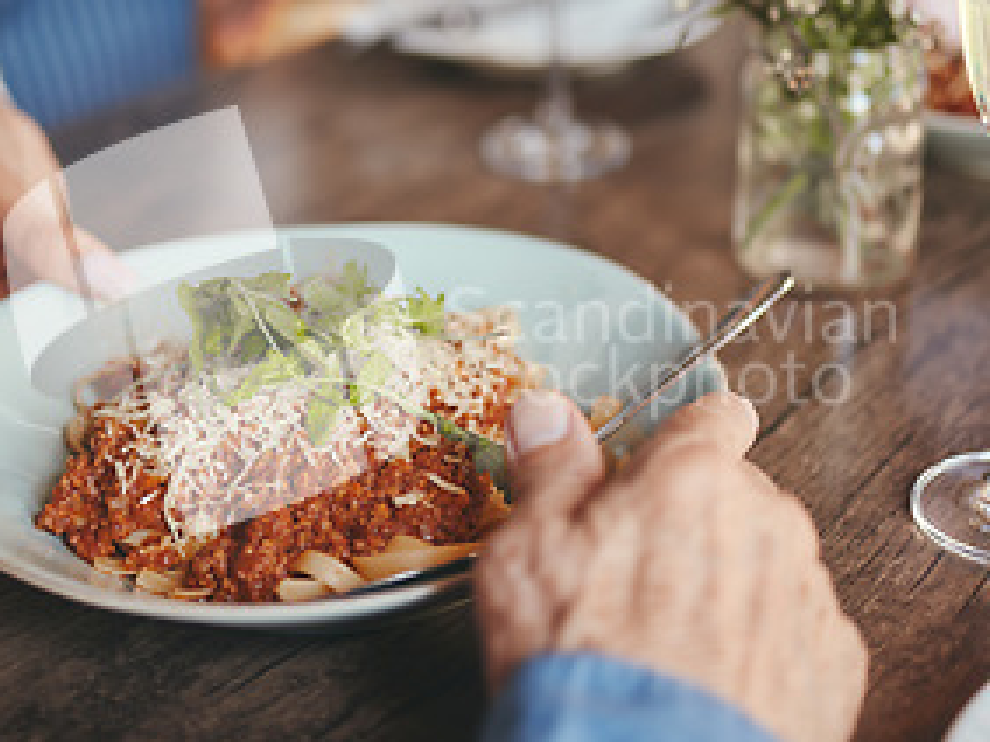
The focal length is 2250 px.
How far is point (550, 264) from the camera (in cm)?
78.6
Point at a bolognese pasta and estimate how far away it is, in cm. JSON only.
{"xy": [292, 442], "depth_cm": 67.4}
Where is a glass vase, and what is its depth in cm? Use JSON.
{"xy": [830, 162], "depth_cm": 83.4}
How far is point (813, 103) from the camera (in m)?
0.826
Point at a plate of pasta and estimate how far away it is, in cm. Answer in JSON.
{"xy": [274, 414], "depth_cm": 67.7}
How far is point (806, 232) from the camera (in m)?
0.848
